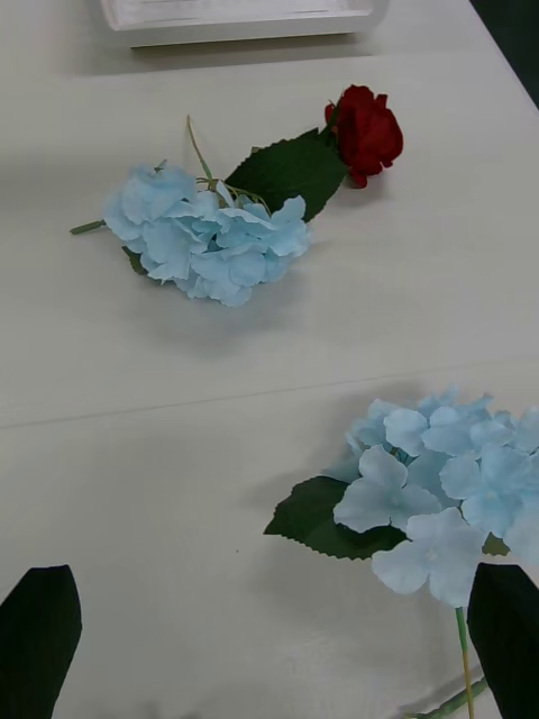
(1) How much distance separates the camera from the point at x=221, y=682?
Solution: About 0.277 meters.
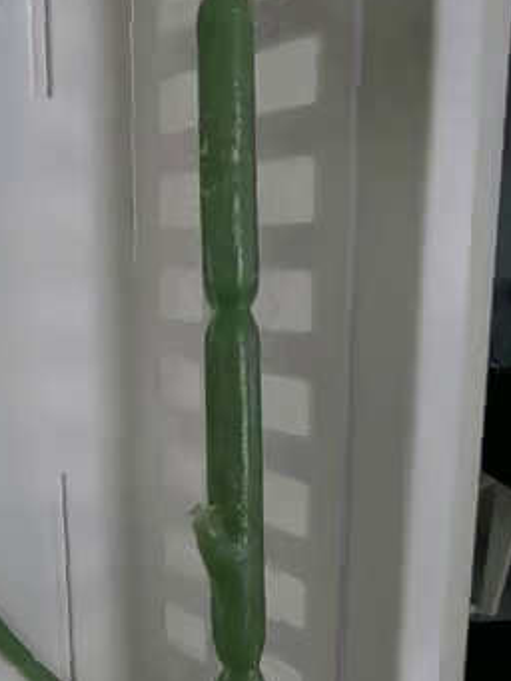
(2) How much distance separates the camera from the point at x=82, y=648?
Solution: About 0.228 meters.
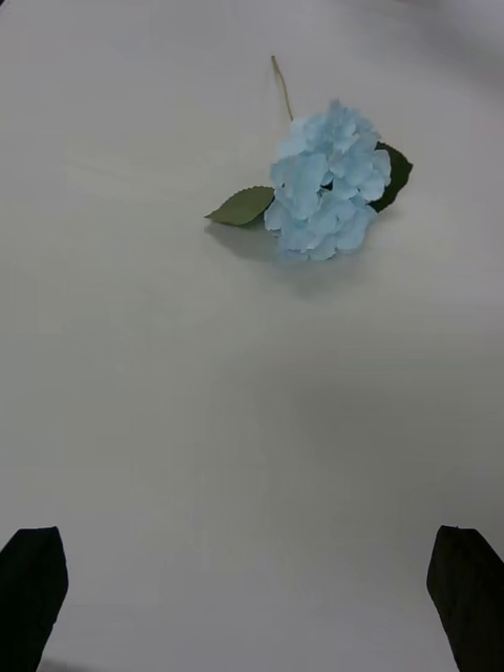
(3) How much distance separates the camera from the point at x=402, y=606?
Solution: About 0.360 meters.
